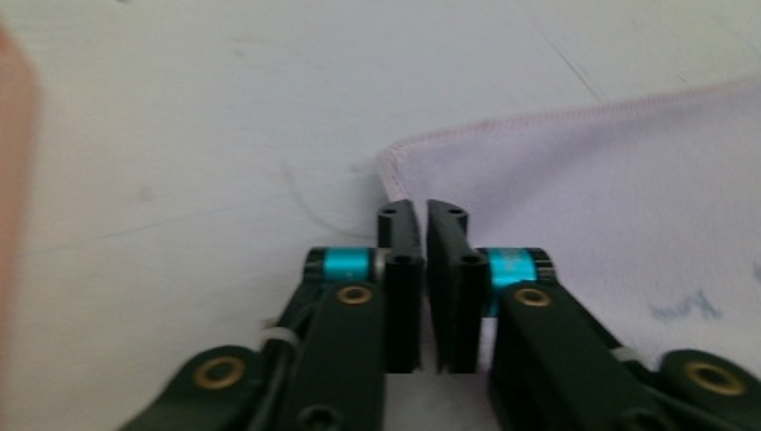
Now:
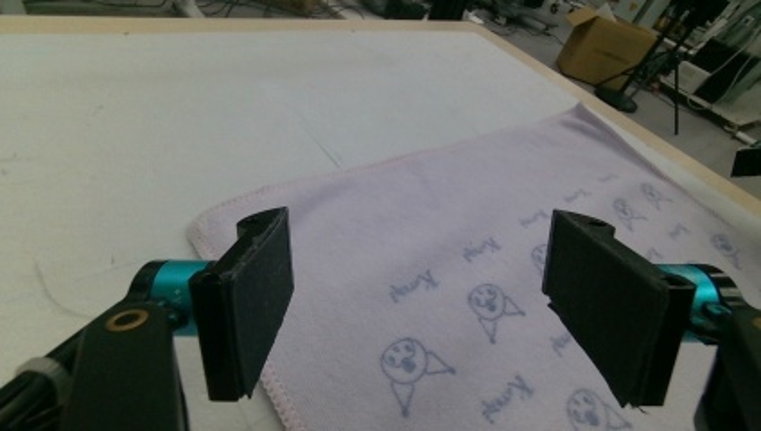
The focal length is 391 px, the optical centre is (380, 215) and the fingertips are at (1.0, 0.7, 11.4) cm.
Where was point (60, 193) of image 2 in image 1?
[292, 82]
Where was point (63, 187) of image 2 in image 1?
[294, 77]
